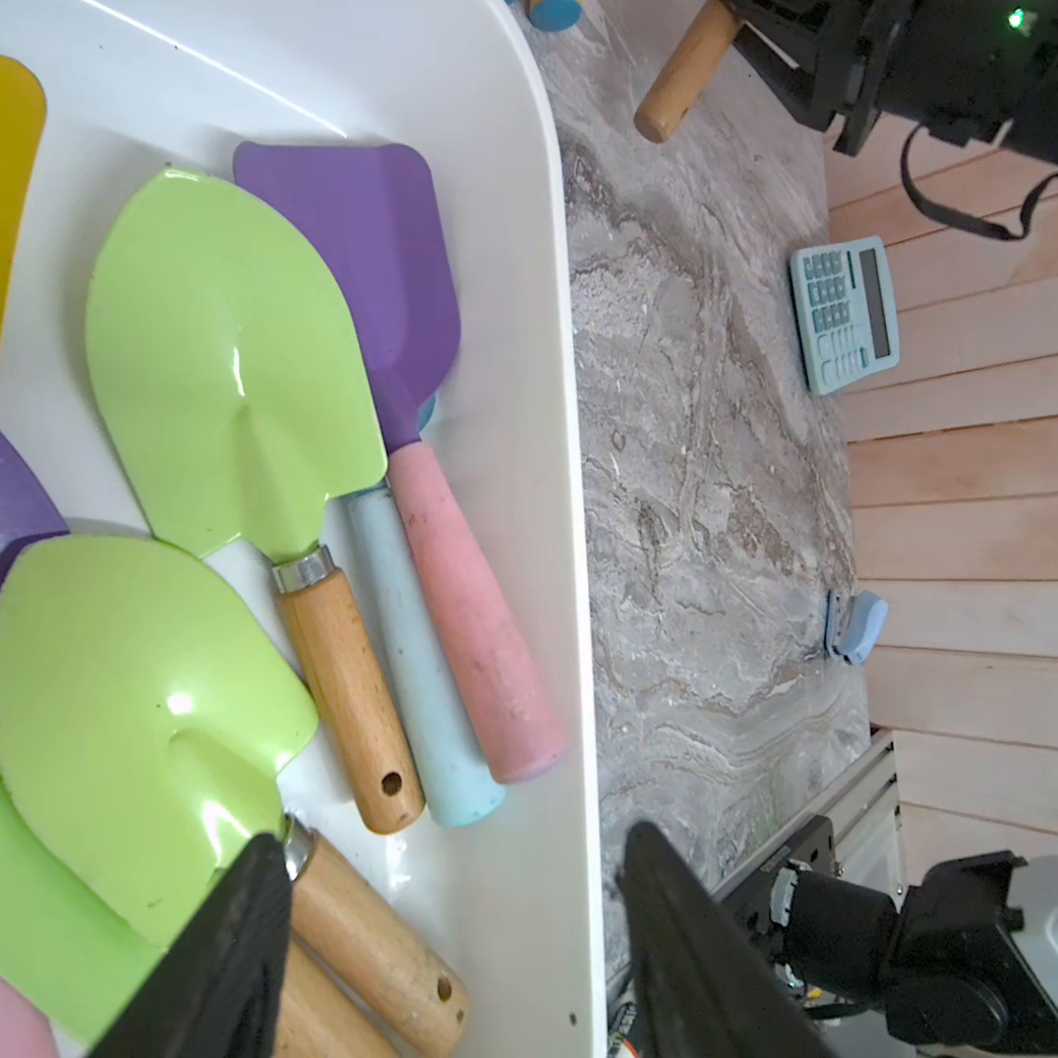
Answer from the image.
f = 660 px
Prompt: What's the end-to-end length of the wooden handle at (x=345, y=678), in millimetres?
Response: 77 mm.

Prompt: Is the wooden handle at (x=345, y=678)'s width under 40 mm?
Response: Yes.

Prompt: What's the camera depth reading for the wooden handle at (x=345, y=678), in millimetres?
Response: 199 mm.

